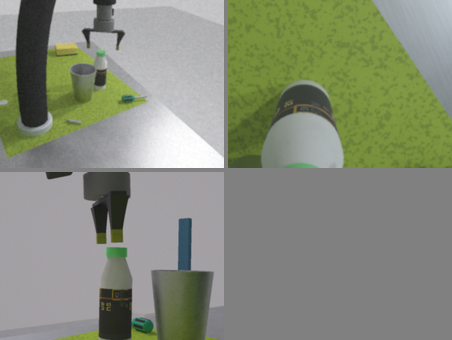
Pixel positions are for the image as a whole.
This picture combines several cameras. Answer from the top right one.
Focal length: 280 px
Operator: Which is further off, the bottle seen at (302, 160) or pixel (236, 29)?
Robot: pixel (236, 29)
Operator: Quick one: depth of pixel (241, 23) in inches?
Robot: 8.7 in
Operator: Is pixel (425, 100) at a shallower depth than pixel (280, 141)?
Robot: no
Operator: For my depth test, please say which of pixel (366, 55) and pixel (328, 117) is the farther object.
Robot: pixel (366, 55)
